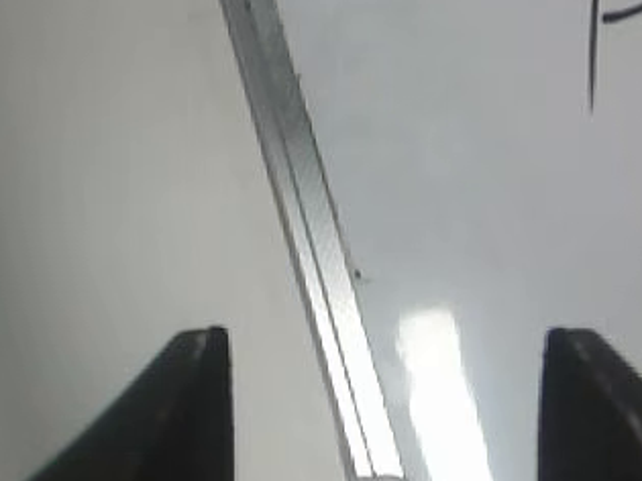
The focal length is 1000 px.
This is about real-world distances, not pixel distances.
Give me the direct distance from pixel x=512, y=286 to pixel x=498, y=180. 0.039 m
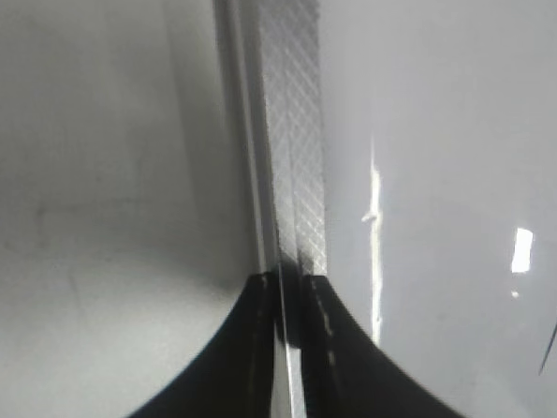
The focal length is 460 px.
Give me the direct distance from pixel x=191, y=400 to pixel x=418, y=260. 0.093 m
